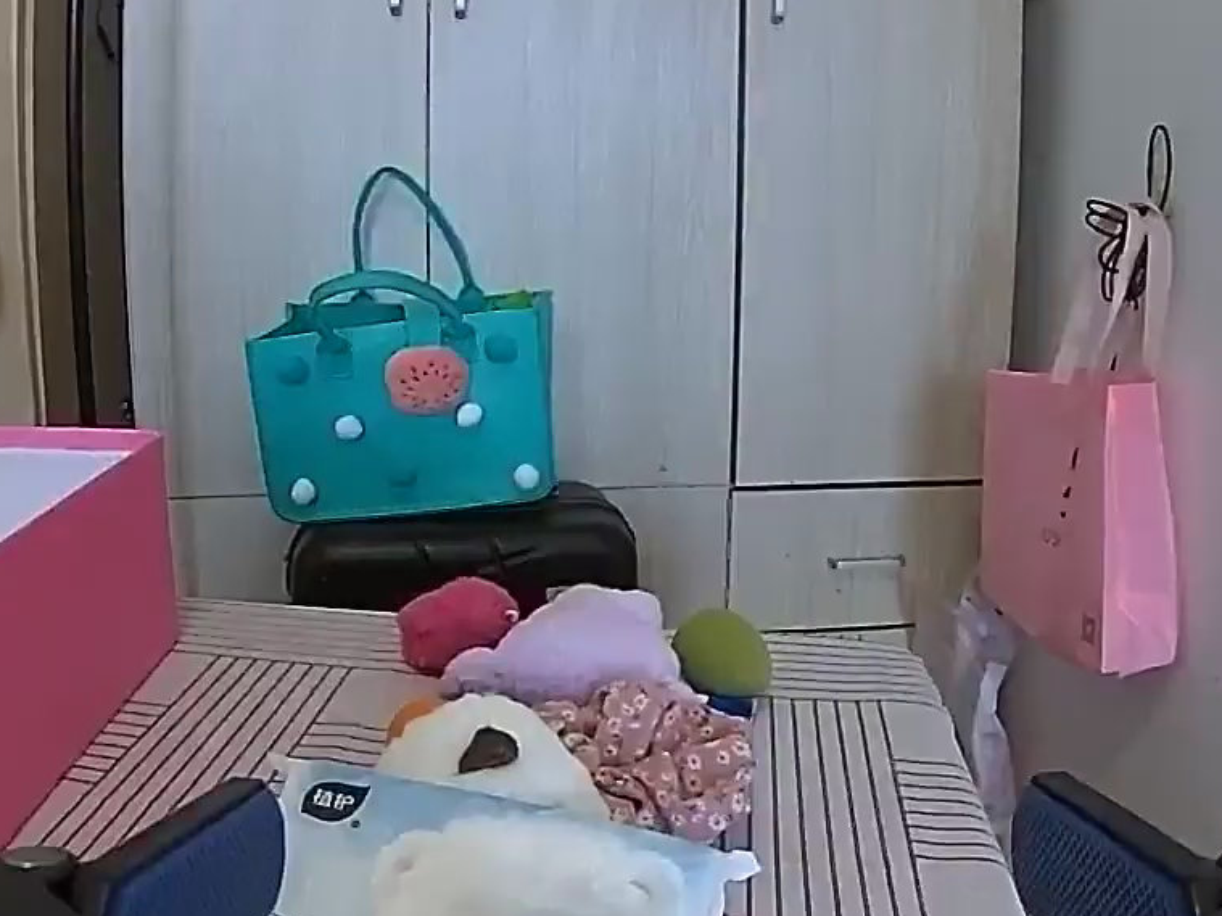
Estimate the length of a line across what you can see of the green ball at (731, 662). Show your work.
True size ≈ 5.0 cm
Edge pixels: (681, 622), (768, 691)
Apparent size = √((768 − 681)² + (691 − 622)²) = 111 px
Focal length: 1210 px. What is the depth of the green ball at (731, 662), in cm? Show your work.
Depth = focal length × true size ÷ apparent size = 1210 × 5.0 ÷ 111 = 54.5 cm
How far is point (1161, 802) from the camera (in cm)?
102.4
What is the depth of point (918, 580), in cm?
149.2
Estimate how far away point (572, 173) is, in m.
1.296
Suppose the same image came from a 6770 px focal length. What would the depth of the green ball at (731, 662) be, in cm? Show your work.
Depth = focal length × true size ÷ apparent size = 6770 × 5.0 ÷ 111 = 305.0 cm
